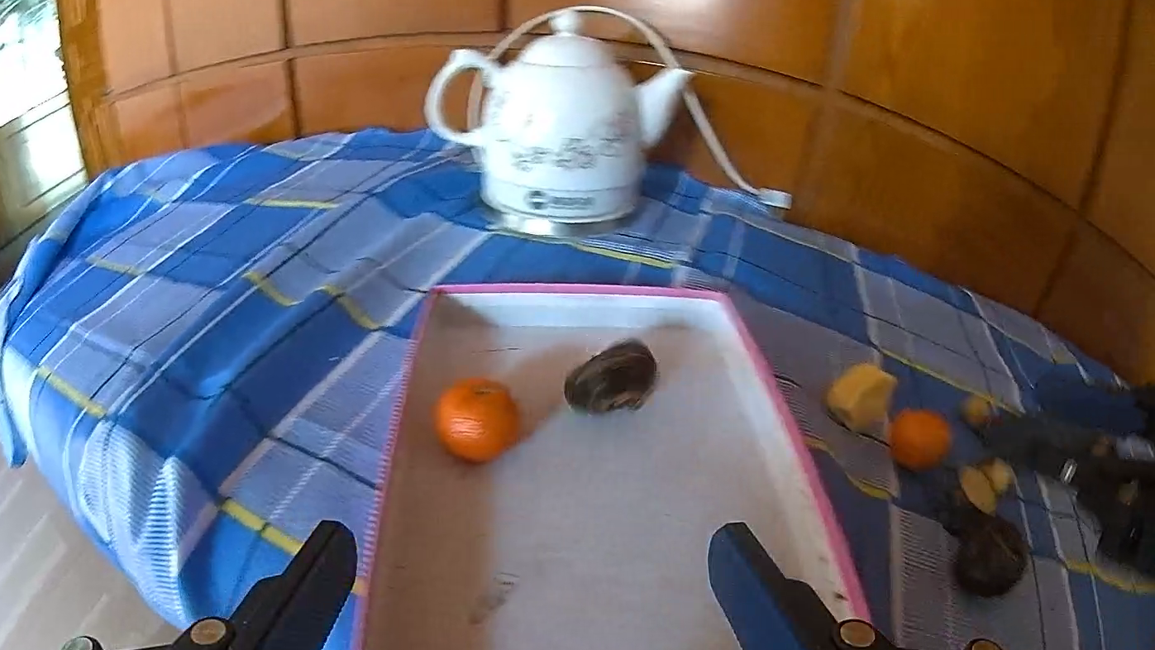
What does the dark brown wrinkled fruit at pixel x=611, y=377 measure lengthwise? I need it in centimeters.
I make the dark brown wrinkled fruit at pixel x=611, y=377 about 5.0 centimeters.
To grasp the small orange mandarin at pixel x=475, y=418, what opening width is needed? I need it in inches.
Looks like 1.5 inches.
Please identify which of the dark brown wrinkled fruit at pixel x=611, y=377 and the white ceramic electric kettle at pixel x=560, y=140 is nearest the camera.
It's the dark brown wrinkled fruit.
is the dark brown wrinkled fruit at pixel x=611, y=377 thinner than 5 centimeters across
yep
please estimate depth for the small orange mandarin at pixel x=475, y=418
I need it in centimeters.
Its depth is about 22.3 centimeters.
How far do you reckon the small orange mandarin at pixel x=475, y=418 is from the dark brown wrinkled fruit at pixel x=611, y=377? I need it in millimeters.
My estimate is 72 millimeters.
